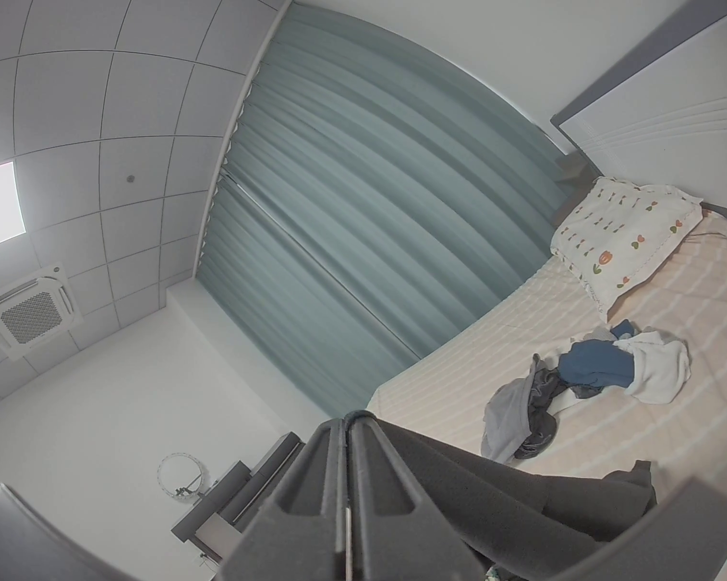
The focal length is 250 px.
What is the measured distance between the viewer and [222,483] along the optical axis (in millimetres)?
1767

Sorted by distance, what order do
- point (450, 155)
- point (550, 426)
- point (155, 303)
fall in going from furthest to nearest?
point (155, 303)
point (450, 155)
point (550, 426)

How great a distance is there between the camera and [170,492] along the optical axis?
161.9cm

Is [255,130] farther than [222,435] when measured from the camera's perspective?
No

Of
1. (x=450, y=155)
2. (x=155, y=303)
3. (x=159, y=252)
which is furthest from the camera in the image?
(x=155, y=303)

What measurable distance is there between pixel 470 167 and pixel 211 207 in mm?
2552

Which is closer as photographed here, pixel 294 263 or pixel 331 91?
pixel 331 91

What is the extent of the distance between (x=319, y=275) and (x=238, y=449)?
2216 mm

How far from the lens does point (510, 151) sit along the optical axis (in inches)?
48.30

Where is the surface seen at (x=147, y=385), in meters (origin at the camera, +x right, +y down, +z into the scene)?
(-2.475, 1.113, 2.133)

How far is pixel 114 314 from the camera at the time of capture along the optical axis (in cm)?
202.6

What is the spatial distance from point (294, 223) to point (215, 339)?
182.7cm

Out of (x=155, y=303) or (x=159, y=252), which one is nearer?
(x=159, y=252)

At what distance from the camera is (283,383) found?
286.5 centimetres

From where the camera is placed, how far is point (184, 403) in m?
2.278

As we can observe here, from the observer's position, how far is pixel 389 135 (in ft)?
4.759

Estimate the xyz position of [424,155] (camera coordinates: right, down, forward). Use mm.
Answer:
(390, -839, 1424)

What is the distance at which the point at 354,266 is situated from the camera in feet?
6.312

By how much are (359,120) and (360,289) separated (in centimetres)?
123.7

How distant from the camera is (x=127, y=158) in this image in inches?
47.89

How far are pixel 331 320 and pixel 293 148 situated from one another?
1.504 metres

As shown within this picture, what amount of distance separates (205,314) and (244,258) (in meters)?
1.055

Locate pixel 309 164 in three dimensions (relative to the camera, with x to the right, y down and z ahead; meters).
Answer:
(-0.399, -0.959, 1.739)
